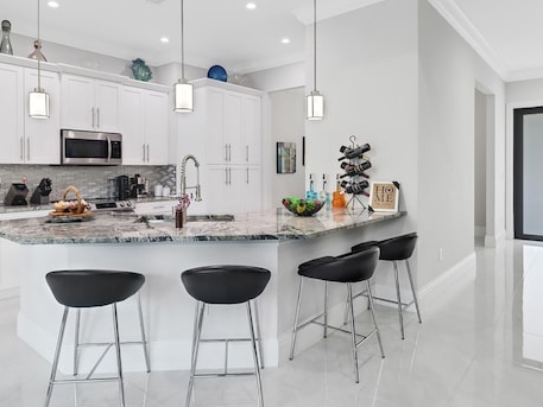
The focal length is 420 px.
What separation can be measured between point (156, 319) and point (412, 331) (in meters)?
1.98

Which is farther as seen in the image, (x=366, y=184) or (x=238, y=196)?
(x=238, y=196)

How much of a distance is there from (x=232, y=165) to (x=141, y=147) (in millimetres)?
1259

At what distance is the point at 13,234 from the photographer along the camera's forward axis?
7.69 feet

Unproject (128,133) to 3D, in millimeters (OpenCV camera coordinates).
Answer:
(-1856, -912, 5378)

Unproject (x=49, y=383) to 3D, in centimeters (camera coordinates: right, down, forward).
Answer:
(-119, 96, 224)

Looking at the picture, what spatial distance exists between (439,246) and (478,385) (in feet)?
6.47

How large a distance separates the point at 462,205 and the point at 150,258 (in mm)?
3852

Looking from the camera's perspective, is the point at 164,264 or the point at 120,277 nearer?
the point at 120,277

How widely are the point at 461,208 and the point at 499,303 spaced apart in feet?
4.23

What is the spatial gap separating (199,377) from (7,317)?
6.95 feet

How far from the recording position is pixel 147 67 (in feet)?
18.8

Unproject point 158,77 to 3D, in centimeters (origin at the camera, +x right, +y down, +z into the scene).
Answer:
(-164, -183, 599)

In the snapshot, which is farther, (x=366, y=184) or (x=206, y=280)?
(x=366, y=184)

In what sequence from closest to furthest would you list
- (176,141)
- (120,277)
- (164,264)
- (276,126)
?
(120,277) → (164,264) → (176,141) → (276,126)

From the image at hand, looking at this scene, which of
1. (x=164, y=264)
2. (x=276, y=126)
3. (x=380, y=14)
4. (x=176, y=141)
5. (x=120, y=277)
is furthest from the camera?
(x=276, y=126)

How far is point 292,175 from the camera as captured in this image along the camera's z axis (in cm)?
756

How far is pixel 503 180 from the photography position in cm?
729

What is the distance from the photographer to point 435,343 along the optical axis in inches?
123

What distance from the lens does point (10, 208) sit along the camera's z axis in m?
4.21

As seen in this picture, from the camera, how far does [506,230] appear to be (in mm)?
7456

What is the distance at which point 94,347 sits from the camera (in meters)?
2.59

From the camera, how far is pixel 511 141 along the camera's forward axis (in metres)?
7.31
